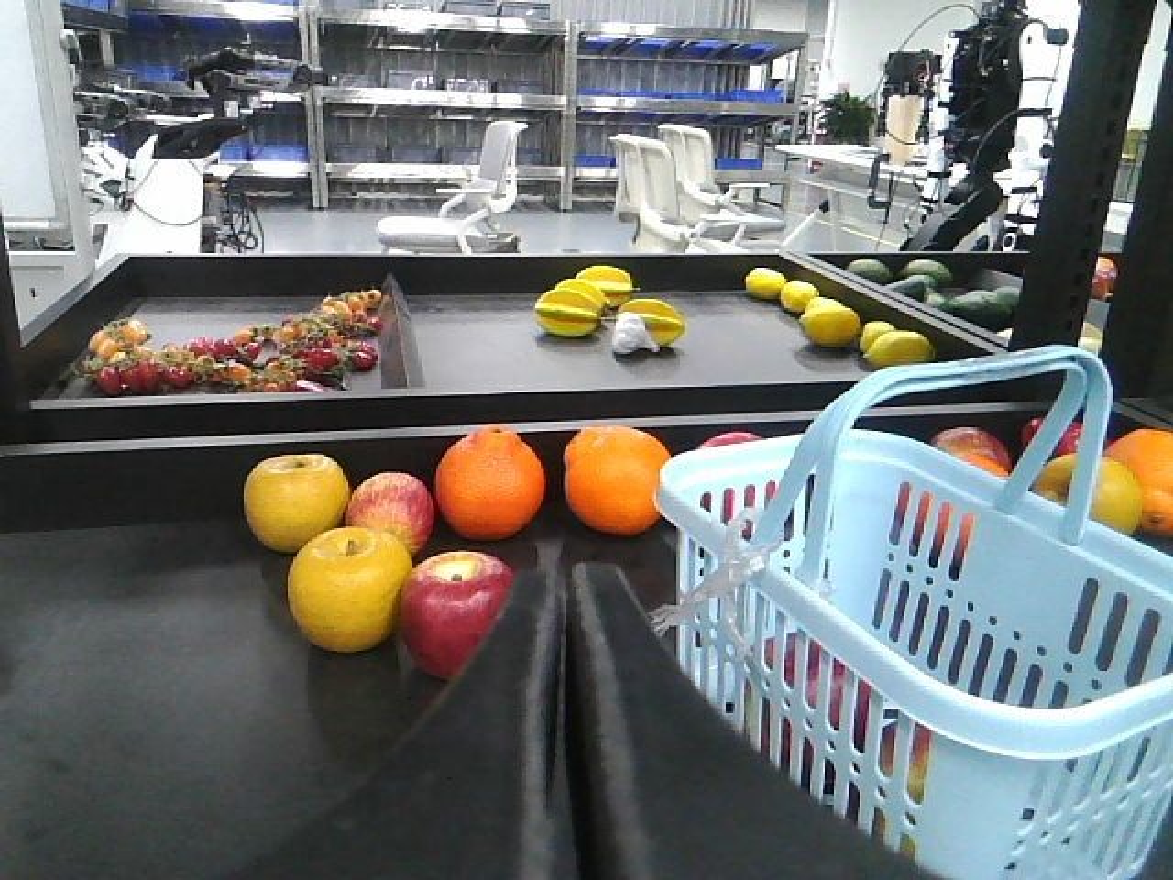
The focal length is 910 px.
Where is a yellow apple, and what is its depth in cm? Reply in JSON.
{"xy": [295, 494], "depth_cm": 70.7}
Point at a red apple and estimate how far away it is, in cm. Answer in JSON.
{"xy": [453, 594], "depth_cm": 56.5}
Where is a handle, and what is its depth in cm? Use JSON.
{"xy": [1085, 393], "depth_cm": 47.6}
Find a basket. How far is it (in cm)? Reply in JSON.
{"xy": [975, 637], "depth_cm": 55.1}
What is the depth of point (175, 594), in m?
0.671
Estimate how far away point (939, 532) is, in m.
0.583
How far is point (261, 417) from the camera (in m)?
0.867
